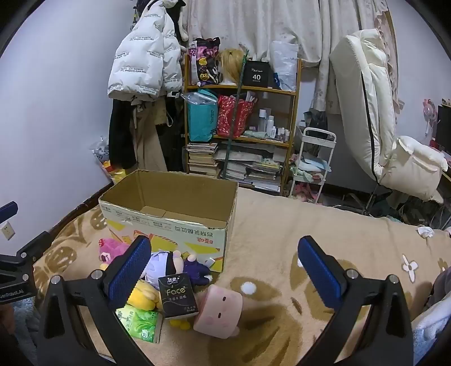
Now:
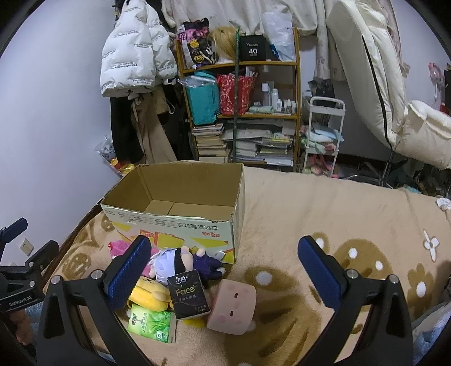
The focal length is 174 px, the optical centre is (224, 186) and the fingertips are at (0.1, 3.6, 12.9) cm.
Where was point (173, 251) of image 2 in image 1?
[165, 254]
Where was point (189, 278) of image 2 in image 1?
[181, 280]
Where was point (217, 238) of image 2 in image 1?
[210, 245]
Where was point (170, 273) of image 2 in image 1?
[160, 274]
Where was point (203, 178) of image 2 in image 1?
[198, 190]
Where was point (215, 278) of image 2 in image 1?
[202, 284]
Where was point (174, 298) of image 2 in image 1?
[164, 297]
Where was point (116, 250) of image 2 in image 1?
[107, 248]
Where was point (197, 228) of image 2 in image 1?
[193, 233]
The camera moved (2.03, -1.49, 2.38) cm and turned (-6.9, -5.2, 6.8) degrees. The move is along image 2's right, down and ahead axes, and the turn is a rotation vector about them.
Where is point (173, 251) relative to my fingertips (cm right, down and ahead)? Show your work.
Same point in image 1: (165, 254)
Lens distortion: small
With the camera's turn undone = (165, 254) rotated by (6.9, 5.2, -6.8) degrees = (191, 235)
Shift in x = 191 - 173 = 18 px
Pixels from centre = 191 - 224 = -33 px
Depth = (focal length * move right - pixels from centre * move ahead) / shift = (174 * 2.03 - (-33) * 2.38) / 18 = (353.22 - (-78.54)) / 18 = 431.76 / 18 = 24.0 cm
Right of the camera ~ -7.7 cm
Down from the camera ~ 9.7 cm
From the fingertips = (right, down, depth) - fingertips = (-7.7, 9.7, 24.0) - (0.1, 3.6, 12.9) = (-7.8, 6.1, 11.1) cm
Would closing now pinch that exact spot? no
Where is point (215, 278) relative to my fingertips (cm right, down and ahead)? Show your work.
Same point in image 1: (202, 284)
Lens distortion: too large to triangulate
Depth ~ 25.2 cm
Right of the camera ~ -1.4 cm
Down from the camera ~ 14.7 cm
From the fingertips = (right, down, depth) - fingertips = (-1.4, 14.7, 25.2) - (0.1, 3.6, 12.9) = (-1.5, 11.1, 12.3) cm
Would closing now pinch that exact spot? no
